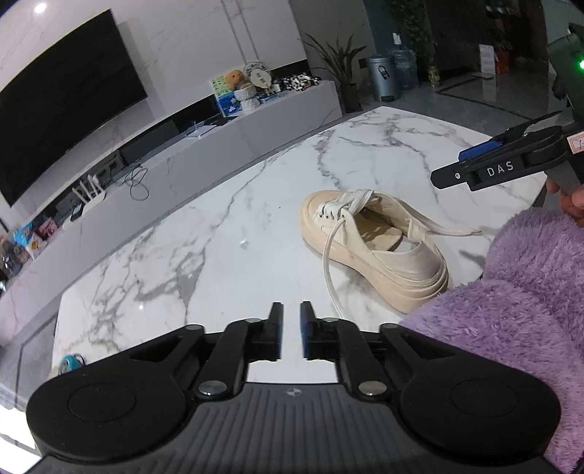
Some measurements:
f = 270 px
What's the range from the camera to the spot at x=216, y=22? In m, please.
Depth: 1.33 m.
At what distance from the camera does the worktop at x=226, y=233 appear? In m, please.
Depth: 0.52 m.
